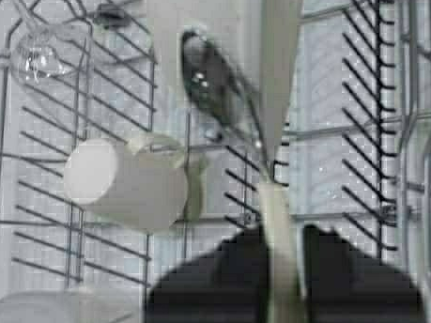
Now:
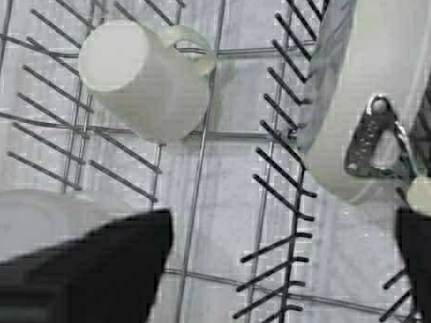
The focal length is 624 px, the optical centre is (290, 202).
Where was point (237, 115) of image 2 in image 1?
[214, 199]
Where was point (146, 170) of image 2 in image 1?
[136, 259]
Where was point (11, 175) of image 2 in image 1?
[19, 276]
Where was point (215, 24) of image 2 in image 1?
[184, 124]
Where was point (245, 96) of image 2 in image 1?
[218, 183]
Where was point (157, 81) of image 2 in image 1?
[133, 186]
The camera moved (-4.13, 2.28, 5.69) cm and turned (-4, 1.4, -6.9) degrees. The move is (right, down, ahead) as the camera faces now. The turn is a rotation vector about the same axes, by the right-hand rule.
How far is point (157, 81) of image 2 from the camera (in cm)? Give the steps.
Same point in image 1: (133, 186)
Lens distortion: small
Corrected for the turn = (133, 186) rotated by (4, -1.4, 6.9) degrees = (122, 122)
Parallax in y = 122 - 81 = 41 px
Pixels from centre = 122 - 202 = -80 px
Depth = (focal length * move down - pixels from centre * move ahead) / parallax = (624 * 2.28 - (-80) * 5.69) / 41 = (1422.72 - (-455.2)) / 41 = 1877.92 / 41 = 45.8 cm
